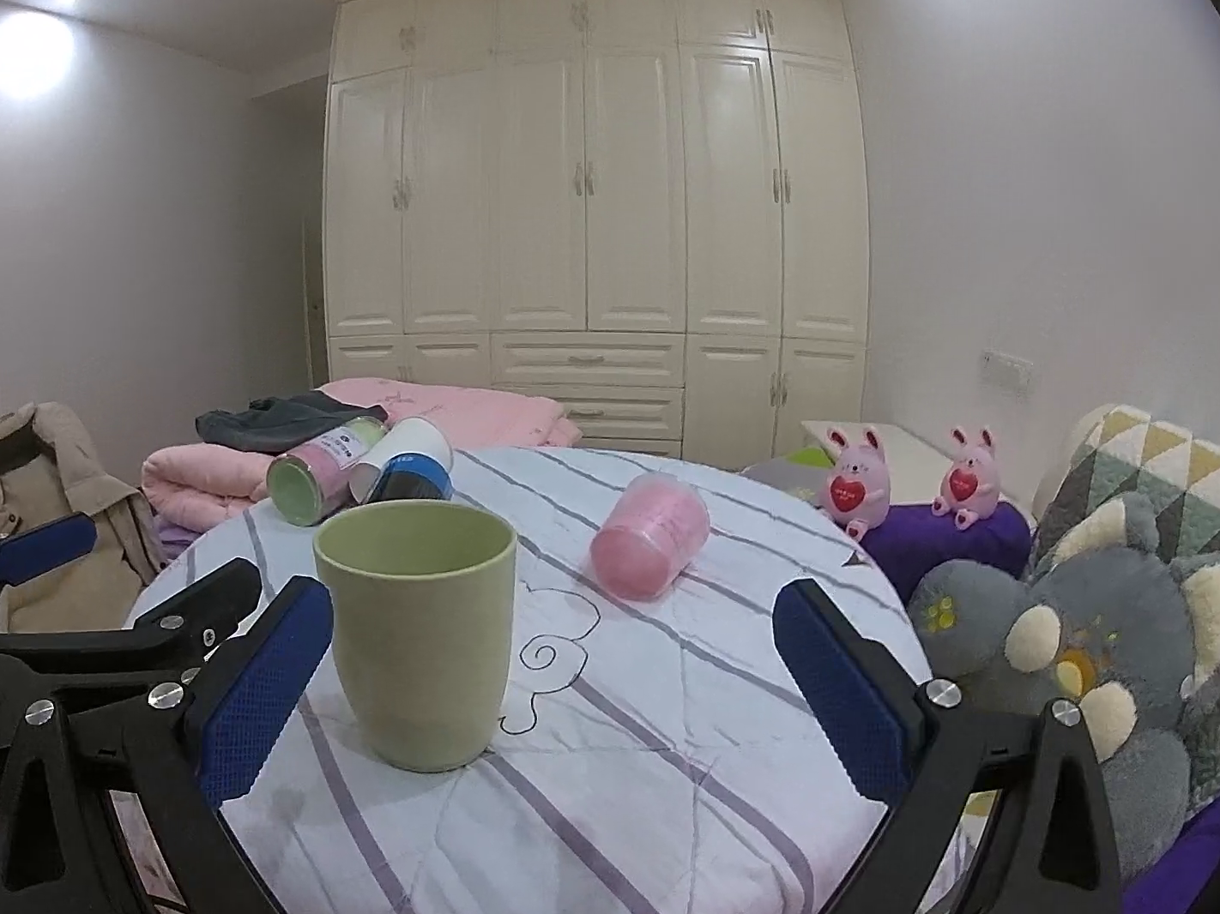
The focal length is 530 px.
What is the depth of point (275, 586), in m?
0.323
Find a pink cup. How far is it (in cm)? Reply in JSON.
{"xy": [649, 536], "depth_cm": 30.7}
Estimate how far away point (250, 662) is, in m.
0.073
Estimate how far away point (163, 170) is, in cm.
206.5
